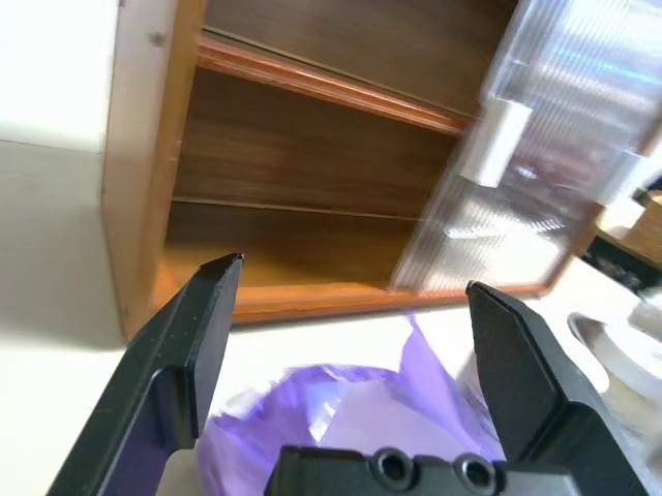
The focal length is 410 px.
Q1. Of the spot at pixel 257,332 and the spot at pixel 263,72, which is a longer way from the camera?
A1. the spot at pixel 257,332

Q2. Which object has the greater depth, the spot at pixel 576,235 or the spot at pixel 430,226?
A2. the spot at pixel 576,235

Q3. How far does the camera sit from the spot at pixel 278,152?
A3. roughly 0.378 m

Q4. Estimate the distance from the camera to the spot at pixel 150,217.
A4. roughly 0.204 m

Q5. how far away is the spot at pixel 576,235 from the spot at pixel 150,217
A5. roughly 0.432 m

Q6. what depth is the spot at pixel 100,425 at
A6. roughly 0.060 m

